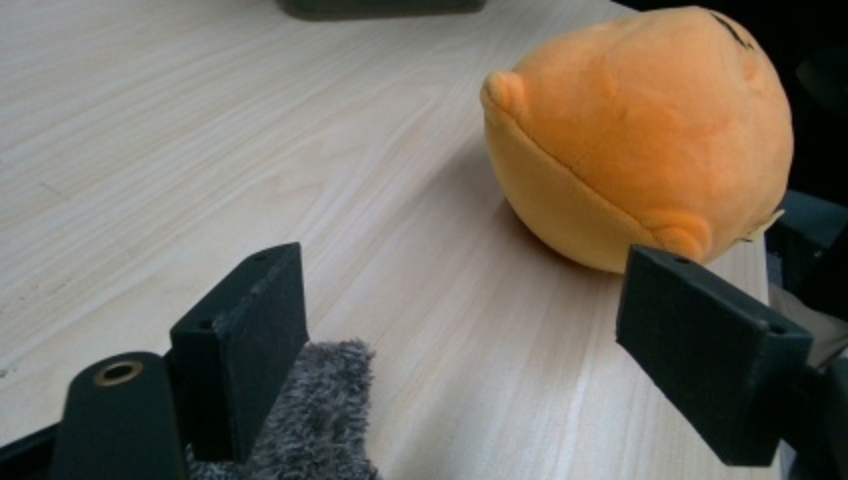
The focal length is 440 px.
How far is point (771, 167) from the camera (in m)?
0.169
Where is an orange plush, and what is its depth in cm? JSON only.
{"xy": [641, 123], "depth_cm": 15.7}
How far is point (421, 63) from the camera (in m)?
0.328
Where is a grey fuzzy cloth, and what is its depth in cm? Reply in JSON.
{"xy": [311, 443], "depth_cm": 11.7}
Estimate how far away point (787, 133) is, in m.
0.179
